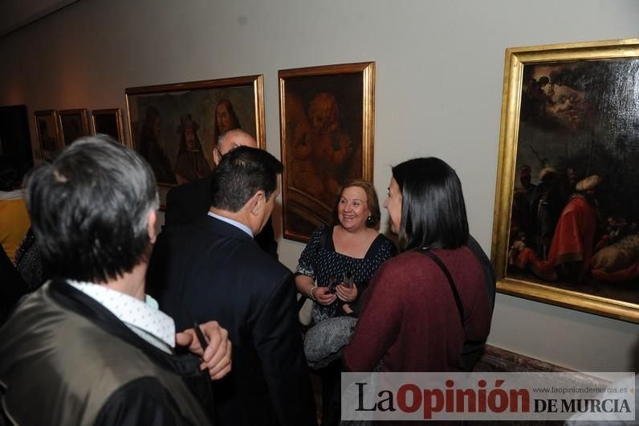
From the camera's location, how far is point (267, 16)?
147 inches

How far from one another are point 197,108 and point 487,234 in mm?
3330

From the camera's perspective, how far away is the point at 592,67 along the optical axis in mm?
2264

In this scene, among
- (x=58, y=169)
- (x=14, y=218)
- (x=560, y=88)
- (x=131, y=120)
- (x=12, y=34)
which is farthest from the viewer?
(x=12, y=34)

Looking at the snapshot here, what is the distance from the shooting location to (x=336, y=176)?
3.49 meters

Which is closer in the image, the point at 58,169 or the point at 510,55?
the point at 58,169

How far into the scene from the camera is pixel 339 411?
2475mm

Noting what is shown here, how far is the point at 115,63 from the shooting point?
5680 mm

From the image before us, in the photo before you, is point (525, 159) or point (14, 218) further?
point (14, 218)

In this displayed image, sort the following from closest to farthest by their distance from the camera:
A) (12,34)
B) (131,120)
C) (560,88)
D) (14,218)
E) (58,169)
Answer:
(58,169)
(560,88)
(14,218)
(131,120)
(12,34)

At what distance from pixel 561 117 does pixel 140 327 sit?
2.46 m

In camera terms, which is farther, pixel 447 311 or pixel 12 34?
pixel 12 34

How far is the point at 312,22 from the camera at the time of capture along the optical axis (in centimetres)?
344

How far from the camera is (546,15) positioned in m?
2.37

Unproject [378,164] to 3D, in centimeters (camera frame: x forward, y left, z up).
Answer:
(328, -48, 39)

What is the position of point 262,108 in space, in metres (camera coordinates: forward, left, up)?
(3.92, 0.55, 1.00)

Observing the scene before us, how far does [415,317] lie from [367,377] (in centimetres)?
44

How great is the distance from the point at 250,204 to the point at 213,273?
0.35 m

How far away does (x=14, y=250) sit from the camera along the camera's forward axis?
347 cm

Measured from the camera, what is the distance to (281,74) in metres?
3.67

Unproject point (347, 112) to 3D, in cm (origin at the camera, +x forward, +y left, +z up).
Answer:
(332, -23, 82)

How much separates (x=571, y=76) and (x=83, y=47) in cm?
661

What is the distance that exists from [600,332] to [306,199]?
2.42 m
